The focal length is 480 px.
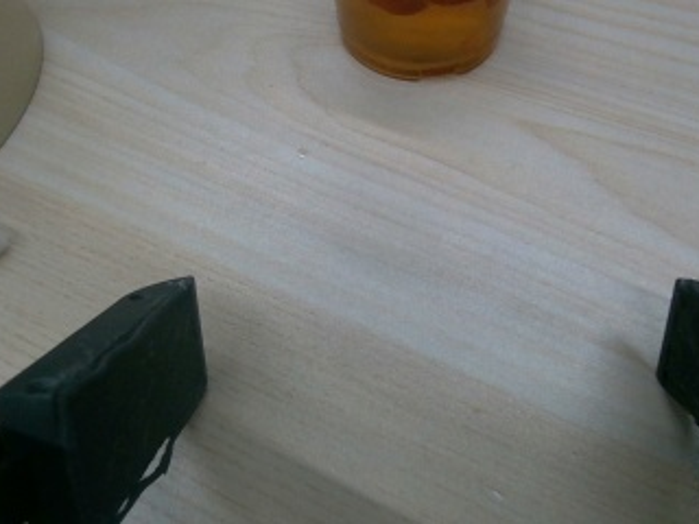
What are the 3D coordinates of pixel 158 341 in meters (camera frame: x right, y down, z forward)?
(-0.028, 0.012, 0.071)

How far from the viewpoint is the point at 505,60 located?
0.14 meters

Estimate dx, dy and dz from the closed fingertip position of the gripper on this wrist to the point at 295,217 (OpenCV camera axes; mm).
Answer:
(-30, -17, 4)

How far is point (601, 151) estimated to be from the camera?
118mm

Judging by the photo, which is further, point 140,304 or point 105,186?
point 105,186

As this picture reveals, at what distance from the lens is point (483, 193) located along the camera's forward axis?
0.11m

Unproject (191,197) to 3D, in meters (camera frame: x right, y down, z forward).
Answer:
(-0.039, -0.016, 0.120)

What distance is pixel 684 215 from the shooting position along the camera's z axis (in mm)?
108

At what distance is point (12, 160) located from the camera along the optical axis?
13.0 cm

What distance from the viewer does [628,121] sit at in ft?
0.40

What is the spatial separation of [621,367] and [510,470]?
1.24 inches

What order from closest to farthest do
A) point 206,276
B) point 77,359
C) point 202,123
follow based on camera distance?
point 77,359
point 206,276
point 202,123

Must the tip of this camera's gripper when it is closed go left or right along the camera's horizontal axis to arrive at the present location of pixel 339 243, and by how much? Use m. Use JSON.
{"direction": "left", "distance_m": 0.020}

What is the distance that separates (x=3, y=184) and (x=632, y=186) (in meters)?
0.16

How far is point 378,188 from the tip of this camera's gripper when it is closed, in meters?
0.03

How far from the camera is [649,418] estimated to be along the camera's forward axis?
8.8 cm

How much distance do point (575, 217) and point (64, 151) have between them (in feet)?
0.43

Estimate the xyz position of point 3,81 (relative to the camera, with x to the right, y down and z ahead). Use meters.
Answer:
(-0.090, -0.047, 0.131)

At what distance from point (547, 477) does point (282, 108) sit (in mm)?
109

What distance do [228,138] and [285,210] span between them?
0.094 feet

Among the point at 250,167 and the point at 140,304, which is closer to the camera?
the point at 140,304

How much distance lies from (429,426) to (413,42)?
95 millimetres

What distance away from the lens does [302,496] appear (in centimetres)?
8.7

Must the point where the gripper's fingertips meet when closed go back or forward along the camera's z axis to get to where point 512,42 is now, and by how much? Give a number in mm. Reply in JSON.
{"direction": "forward", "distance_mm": 27}

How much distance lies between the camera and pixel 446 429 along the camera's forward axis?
90mm

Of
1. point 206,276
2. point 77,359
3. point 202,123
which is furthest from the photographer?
point 202,123
